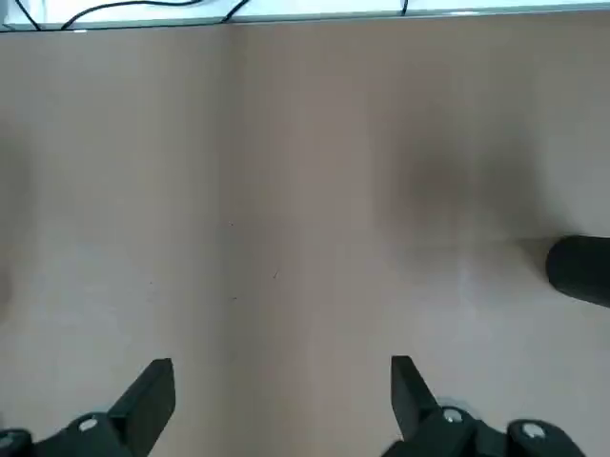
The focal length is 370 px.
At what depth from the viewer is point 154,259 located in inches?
22.16

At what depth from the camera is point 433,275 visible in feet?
1.851

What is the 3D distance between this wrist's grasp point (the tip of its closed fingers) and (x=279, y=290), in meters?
0.412

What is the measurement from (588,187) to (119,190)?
71.6cm

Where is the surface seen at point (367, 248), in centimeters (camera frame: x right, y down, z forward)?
(9.3, 2.7, 56.3)

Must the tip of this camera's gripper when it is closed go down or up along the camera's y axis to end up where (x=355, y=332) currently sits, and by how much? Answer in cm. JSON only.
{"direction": "down", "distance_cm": 10.3}

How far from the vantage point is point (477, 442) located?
88 mm

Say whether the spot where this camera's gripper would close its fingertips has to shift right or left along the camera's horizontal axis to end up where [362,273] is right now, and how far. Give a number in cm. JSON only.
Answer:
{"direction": "right", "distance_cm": 9.5}

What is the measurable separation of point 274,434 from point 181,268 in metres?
0.296

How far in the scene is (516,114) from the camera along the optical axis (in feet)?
1.823

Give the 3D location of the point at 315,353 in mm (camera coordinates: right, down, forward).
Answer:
(13, 191, 568)

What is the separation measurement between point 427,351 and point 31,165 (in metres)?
0.671

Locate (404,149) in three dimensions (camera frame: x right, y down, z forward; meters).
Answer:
(0.149, -0.122, 0.558)

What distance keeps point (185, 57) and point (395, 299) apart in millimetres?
486

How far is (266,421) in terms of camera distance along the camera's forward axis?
571mm

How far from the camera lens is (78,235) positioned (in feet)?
1.842

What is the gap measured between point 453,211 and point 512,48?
0.263m

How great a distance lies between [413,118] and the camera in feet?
1.824

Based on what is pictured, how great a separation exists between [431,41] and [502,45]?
0.355 feet

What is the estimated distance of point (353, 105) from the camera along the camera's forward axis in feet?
1.822

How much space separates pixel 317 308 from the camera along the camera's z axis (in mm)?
566

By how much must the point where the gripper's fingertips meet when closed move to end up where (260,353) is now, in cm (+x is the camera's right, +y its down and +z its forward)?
(-6.2, 13.6, 41.2)
